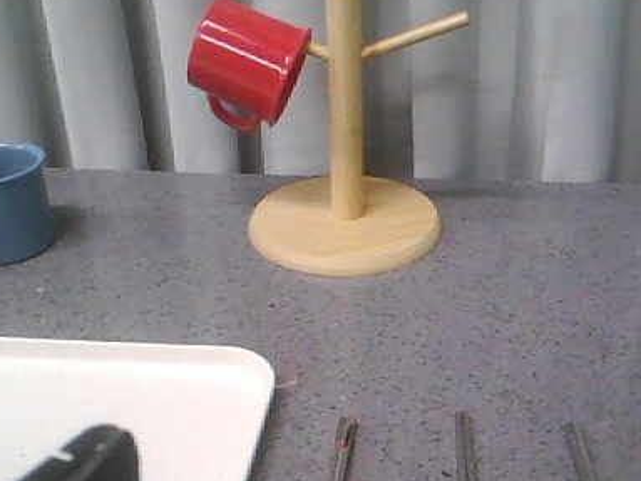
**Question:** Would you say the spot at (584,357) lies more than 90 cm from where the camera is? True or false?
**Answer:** false

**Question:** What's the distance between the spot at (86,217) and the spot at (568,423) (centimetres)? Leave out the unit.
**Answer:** 41.9

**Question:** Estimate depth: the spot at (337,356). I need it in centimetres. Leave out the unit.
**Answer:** 50.5

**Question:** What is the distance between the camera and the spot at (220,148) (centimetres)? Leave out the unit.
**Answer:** 76.0

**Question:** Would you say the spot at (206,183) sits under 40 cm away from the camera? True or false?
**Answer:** false

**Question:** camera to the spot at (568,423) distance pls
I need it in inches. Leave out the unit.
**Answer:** 17.3

